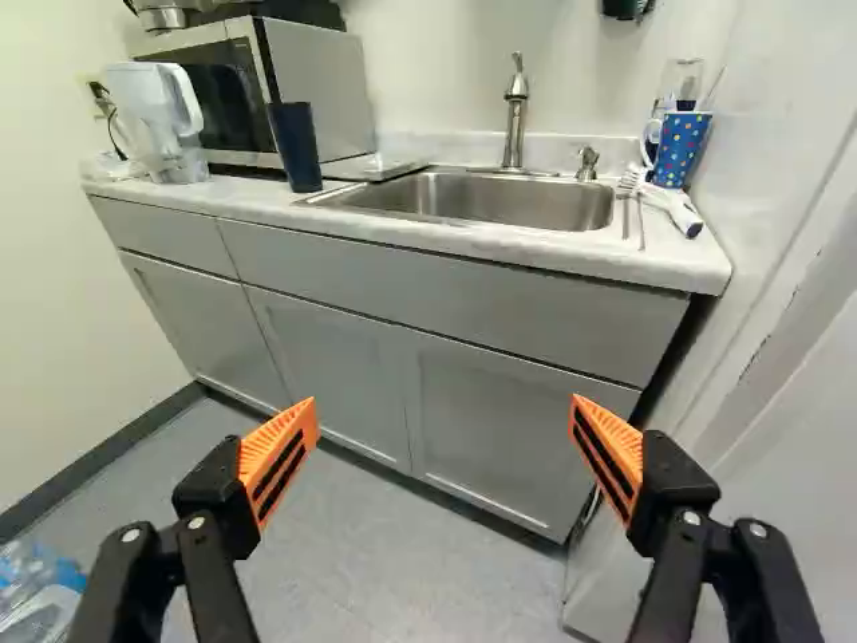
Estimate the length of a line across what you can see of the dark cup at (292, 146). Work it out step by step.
Real size ≈ 7.3 cm
Edges: (279, 149), (315, 143)
Size in pixels = √((315 − 279)² + (149 − 143)²) = 36 px
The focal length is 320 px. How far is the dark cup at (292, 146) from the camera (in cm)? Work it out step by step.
Depth = focal length × real size / size in pixels = 320 × 7.3 / 36 = 64.9 cm
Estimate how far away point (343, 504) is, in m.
0.93
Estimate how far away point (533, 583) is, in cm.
76.9
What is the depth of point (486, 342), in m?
0.56
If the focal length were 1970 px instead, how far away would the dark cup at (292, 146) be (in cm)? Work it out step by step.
Depth = focal length × real size / size in pixels = 1970 × 7.3 / 36 = 399.5 cm
